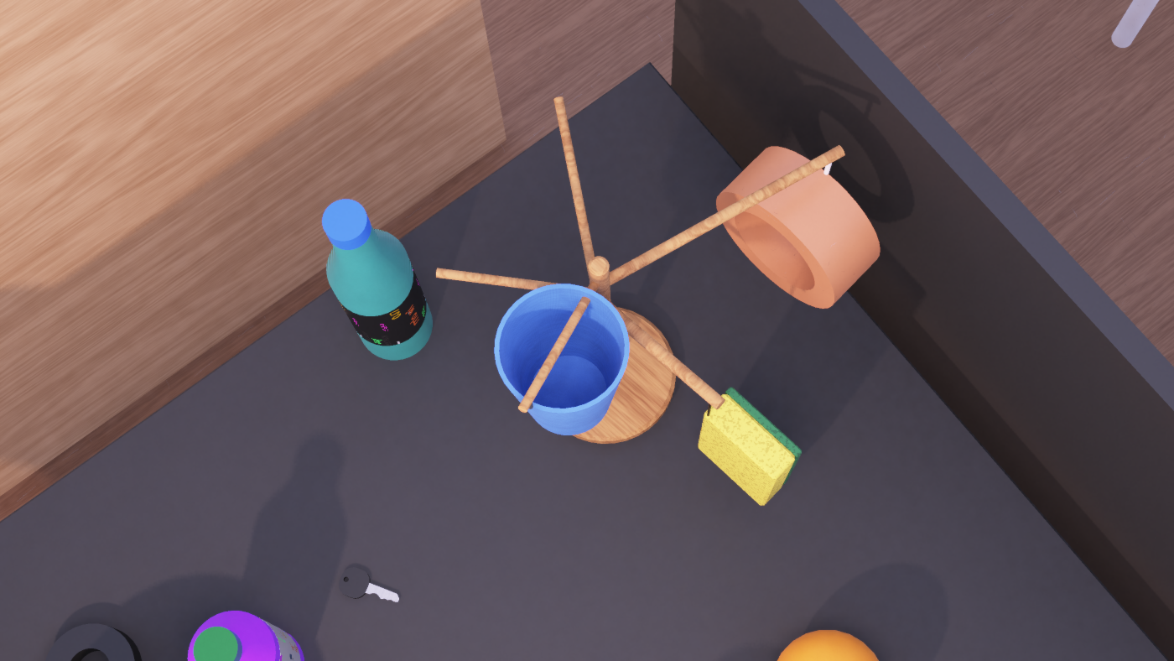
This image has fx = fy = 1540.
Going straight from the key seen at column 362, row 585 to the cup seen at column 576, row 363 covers 26.0 centimetres.
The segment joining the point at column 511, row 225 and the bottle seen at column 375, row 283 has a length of 20.8 centimetres.
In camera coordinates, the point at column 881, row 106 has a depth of 105.6 centimetres.
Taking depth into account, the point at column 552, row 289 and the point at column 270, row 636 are 32.5 centimetres apart.
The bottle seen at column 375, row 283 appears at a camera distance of 108.7 centimetres.
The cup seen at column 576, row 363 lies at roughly 107.4 centimetres from the camera.
